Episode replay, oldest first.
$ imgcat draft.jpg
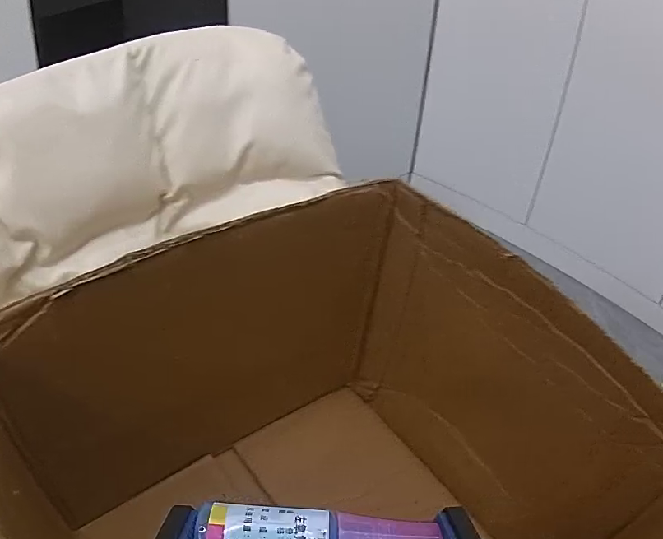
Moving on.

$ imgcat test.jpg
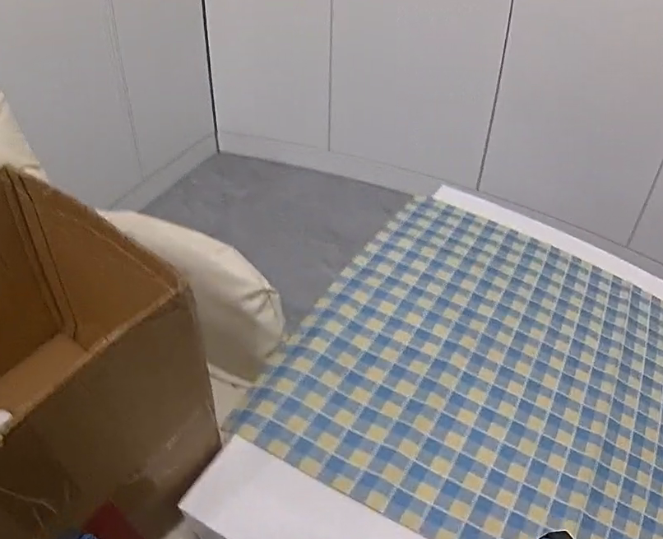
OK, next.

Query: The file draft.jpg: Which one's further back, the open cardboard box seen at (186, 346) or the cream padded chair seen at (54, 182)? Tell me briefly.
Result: The cream padded chair, I'd say.
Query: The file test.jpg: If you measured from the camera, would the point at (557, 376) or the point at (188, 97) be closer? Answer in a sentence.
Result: The nearer one is the point at (557, 376).
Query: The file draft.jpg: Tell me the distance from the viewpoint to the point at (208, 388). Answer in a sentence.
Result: I'd estimate 13.6 inches.
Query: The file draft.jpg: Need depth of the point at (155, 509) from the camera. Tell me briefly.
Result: Somewhere near 13.5 inches.
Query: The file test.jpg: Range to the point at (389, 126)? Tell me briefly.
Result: Maybe 56.9 inches.
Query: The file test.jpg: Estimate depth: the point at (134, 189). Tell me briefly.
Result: Estimated at 58.9 inches.
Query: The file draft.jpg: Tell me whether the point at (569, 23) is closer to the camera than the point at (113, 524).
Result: No.
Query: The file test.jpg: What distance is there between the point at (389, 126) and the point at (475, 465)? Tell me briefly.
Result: approx 48.0 inches
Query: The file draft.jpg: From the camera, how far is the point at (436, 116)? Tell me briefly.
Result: Somewhere near 63.6 inches.
